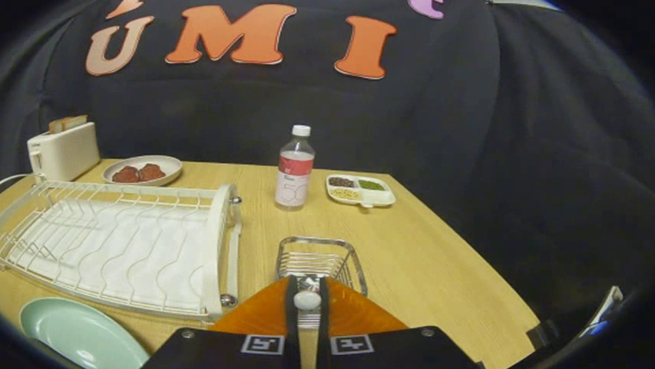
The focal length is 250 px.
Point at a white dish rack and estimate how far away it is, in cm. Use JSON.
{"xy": [117, 246], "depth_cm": 29.7}
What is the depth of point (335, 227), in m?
0.434
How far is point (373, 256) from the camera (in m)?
0.364
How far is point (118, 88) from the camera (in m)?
0.610
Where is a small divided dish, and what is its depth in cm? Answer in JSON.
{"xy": [361, 189], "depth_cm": 55.9}
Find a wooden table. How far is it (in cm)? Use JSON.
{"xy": [432, 269], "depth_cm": 33.7}
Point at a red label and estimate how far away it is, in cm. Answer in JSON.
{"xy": [294, 169], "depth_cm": 42.4}
